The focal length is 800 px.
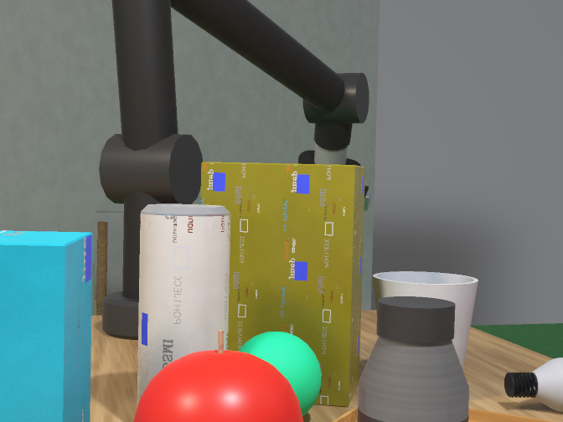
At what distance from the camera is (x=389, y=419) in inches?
11.72

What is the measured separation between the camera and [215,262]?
1.514 ft

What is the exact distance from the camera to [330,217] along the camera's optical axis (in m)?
0.533

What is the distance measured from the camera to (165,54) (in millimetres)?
735

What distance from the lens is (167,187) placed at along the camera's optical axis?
73.1cm

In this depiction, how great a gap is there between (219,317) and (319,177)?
124mm

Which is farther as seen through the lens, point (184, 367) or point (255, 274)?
point (255, 274)

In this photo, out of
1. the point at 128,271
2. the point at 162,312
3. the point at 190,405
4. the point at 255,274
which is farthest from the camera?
the point at 128,271

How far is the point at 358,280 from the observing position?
0.569 m

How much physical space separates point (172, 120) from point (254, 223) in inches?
9.51

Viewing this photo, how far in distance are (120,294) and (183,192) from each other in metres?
0.120

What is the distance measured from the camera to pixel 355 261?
550 millimetres

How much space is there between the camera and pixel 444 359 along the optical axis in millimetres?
301

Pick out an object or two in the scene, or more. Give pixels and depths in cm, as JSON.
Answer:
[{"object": "bottle", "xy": [414, 365], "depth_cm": 29.8}, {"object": "can", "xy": [181, 284], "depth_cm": 45.3}, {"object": "bulb", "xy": [553, 384], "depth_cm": 52.5}, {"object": "box", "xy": [296, 259], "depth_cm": 53.9}]

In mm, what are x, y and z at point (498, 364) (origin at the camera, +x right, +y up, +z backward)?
(182, -129, -673)

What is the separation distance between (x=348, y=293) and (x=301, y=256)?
0.040m

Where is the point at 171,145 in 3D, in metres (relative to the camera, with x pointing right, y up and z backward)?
(-0.101, 0.060, -0.734)

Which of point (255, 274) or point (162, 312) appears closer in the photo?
point (162, 312)
